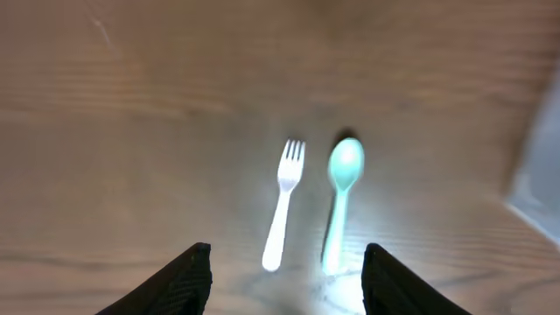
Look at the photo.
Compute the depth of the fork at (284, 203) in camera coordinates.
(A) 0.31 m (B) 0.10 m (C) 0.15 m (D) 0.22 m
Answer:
(A) 0.31 m
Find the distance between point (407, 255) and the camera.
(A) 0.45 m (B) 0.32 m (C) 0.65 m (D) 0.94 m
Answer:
(B) 0.32 m
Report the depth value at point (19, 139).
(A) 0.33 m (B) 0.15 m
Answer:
(A) 0.33 m
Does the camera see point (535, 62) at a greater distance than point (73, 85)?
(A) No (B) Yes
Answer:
(A) No
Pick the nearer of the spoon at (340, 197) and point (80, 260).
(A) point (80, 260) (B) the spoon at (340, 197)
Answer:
(B) the spoon at (340, 197)
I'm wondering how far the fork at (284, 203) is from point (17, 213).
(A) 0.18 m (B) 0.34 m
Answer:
(B) 0.34 m
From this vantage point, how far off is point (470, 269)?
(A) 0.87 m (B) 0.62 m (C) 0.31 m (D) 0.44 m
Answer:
(C) 0.31 m
